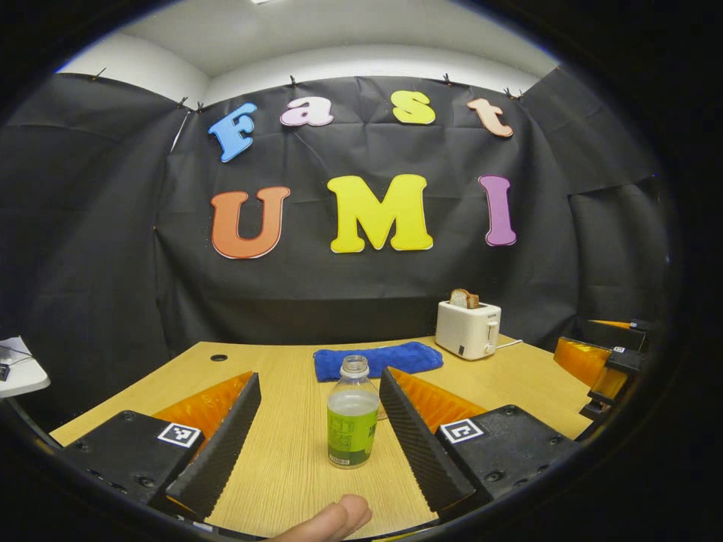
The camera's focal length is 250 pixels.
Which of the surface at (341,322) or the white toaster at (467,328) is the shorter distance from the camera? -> white toaster at (467,328)
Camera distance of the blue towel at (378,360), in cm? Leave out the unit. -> 57.6
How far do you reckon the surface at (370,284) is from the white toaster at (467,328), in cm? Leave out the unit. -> 32.5
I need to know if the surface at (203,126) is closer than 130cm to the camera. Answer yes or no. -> Yes.
